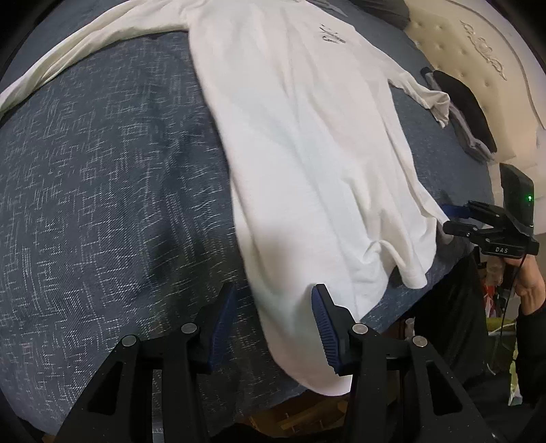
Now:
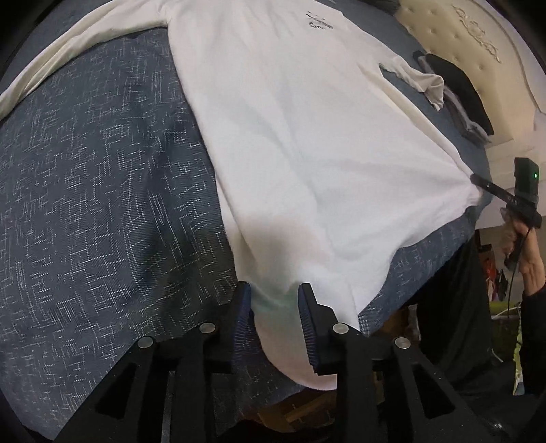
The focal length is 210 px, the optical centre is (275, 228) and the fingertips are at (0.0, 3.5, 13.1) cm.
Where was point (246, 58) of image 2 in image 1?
[263, 67]
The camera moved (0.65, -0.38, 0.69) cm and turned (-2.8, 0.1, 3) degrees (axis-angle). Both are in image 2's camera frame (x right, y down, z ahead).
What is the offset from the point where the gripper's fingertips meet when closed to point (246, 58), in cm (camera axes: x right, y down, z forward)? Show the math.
Match in image 1: (263, 67)
Lens distortion: too large to triangulate
Depth by eye ~ 16.0 cm
Right of the camera ~ -3.0 cm
Down from the camera ~ -17.4 cm
Offset = (right, down, depth) - fingertips = (-3.0, -17.4, 16.0) - (0.0, 3.5, 13.1) = (-3.0, -20.9, 2.9) cm
If I closed now, would that point be between the fingertips? no
